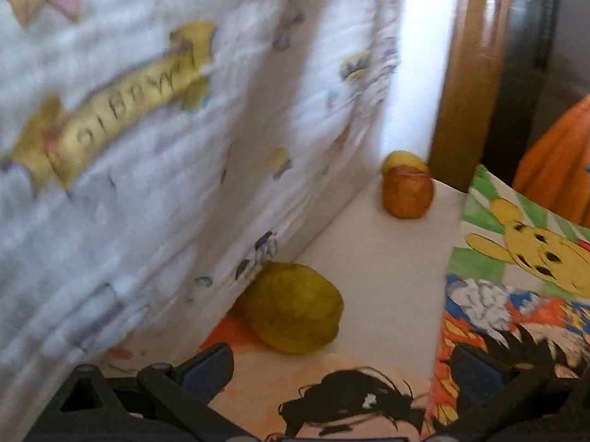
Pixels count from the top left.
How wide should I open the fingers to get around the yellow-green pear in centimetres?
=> About 6 cm.
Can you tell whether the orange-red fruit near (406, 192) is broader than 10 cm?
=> No.
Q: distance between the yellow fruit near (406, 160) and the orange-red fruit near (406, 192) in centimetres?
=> About 7 cm.
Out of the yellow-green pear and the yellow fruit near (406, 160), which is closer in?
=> The yellow-green pear.
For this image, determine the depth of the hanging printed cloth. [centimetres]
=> About 8 cm.
